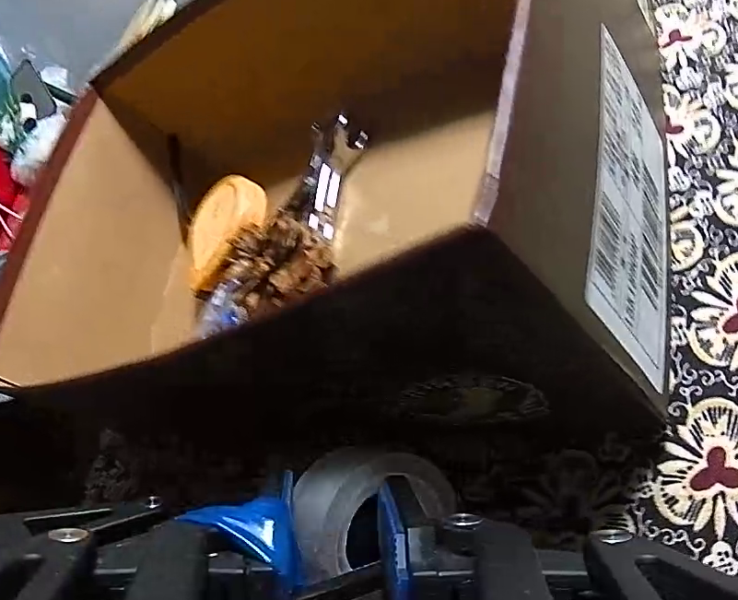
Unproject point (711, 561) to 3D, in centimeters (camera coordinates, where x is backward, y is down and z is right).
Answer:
(-16.7, 7.3, 9.8)

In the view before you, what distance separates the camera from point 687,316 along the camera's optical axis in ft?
0.677

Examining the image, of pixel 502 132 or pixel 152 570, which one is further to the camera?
pixel 502 132

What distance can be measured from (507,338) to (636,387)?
0.148 feet

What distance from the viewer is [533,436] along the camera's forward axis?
0.222 m

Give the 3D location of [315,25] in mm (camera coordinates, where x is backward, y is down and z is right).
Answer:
(-331, -140, -26)

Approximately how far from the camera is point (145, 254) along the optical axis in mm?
418

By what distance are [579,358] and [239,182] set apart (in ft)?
0.851

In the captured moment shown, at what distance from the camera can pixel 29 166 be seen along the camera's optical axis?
0.736 meters

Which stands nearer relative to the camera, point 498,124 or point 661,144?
point 498,124

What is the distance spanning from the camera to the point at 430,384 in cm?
17.8

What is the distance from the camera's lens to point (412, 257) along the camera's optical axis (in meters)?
0.130

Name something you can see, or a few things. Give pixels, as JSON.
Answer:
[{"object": "grey tape roll", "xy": [373, 504]}]

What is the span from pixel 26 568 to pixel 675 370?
7.44 inches

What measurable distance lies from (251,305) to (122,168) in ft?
0.563

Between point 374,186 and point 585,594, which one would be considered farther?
point 374,186

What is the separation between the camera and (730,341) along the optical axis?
193 millimetres

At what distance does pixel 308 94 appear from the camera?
379 millimetres
